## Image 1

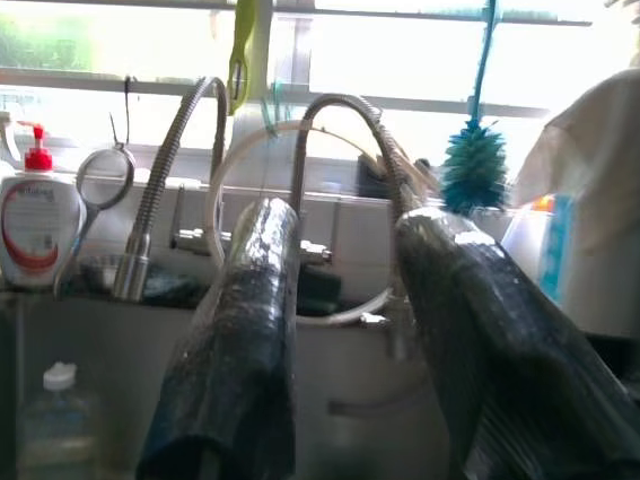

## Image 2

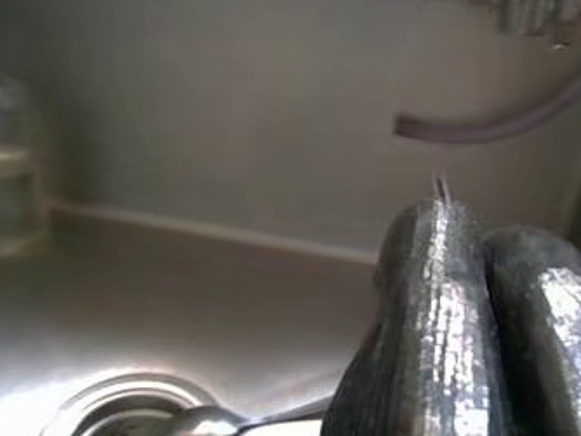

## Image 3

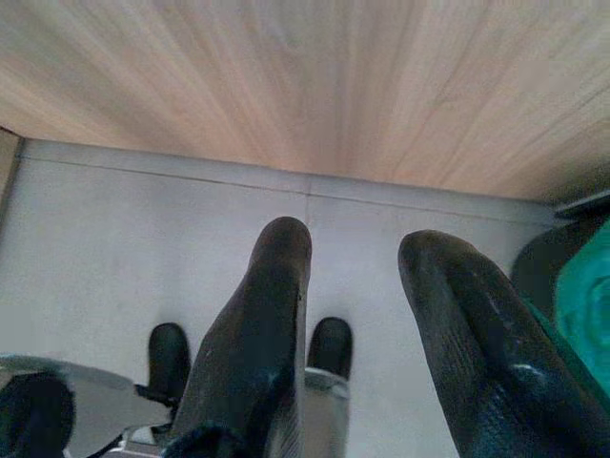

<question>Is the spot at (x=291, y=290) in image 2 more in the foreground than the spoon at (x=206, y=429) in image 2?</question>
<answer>No.</answer>
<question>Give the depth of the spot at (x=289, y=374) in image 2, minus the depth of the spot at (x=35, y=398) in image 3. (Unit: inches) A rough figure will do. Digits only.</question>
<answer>7</answer>
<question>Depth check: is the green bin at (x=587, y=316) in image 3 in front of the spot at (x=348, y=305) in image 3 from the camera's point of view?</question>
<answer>Yes.</answer>
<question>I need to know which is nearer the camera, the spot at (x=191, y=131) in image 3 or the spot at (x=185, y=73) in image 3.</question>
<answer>spot at (x=185, y=73) in image 3</answer>
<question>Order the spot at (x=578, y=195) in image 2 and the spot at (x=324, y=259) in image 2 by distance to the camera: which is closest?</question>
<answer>spot at (x=578, y=195) in image 2</answer>
